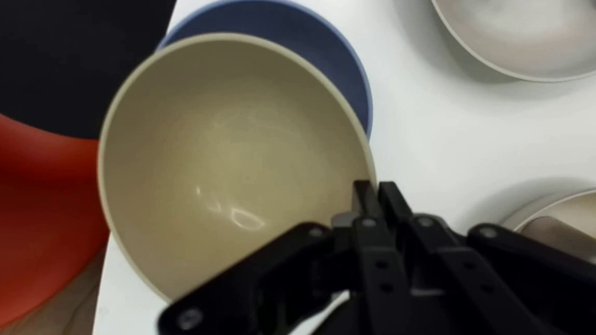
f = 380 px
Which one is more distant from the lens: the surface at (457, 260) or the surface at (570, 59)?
the surface at (570, 59)
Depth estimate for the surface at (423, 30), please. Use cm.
30.7 cm
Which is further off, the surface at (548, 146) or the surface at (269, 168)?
the surface at (548, 146)
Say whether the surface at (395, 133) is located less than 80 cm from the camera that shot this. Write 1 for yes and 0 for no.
1
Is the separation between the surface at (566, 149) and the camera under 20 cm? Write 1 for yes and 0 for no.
0
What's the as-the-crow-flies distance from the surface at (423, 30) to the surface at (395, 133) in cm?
8.7 cm
